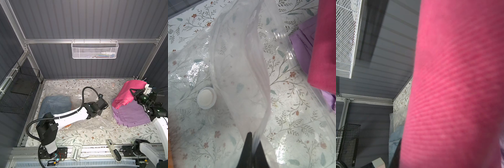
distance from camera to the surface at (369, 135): 800 millimeters
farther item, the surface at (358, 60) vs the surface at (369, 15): the surface at (358, 60)
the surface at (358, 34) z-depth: 349 millimeters
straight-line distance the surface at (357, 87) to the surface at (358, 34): 536 millimeters
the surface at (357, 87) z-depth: 782 millimeters
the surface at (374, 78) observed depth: 732 millimeters
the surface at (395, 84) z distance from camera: 826 millimeters
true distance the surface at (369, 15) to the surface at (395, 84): 482 millimeters
